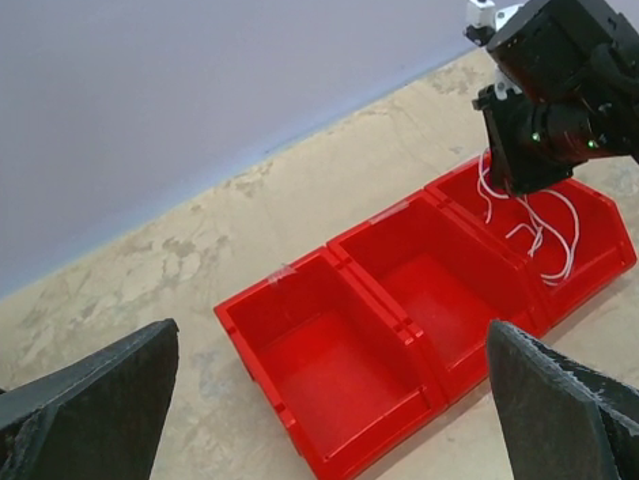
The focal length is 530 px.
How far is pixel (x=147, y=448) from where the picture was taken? 12.7 centimeters
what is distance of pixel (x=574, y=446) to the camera 8.6 centimeters
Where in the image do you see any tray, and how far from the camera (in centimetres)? (x=378, y=438), 41.1 centimeters
